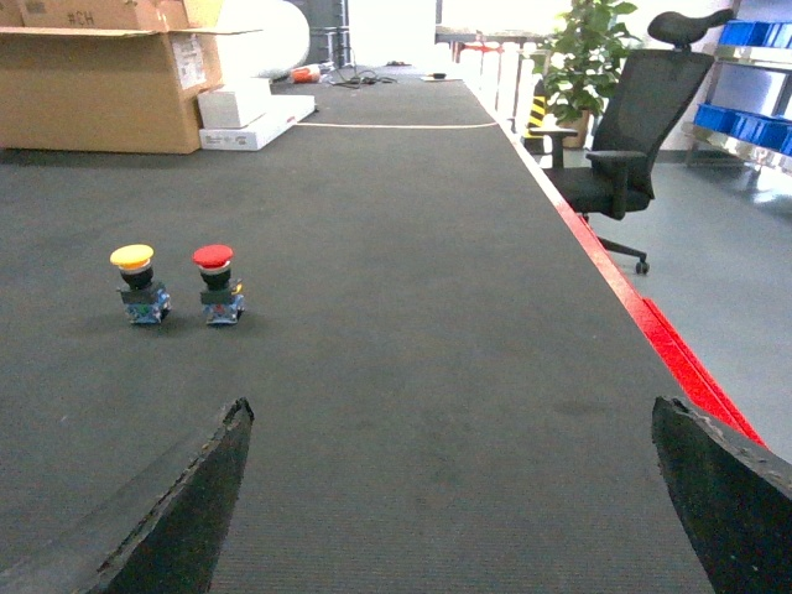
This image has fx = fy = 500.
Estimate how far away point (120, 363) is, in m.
0.46
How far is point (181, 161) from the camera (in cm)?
105.8
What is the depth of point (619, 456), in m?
0.37
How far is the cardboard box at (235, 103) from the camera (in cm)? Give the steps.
Physical size ≈ 10.5 cm
Edges: (232, 84), (239, 128)
Apparent size = √((239 - 232)² + (128 - 84)²) = 45 px
Depth = focal length · physical size / apparent size = 500 · 10.5 / 45 = 116.7 cm
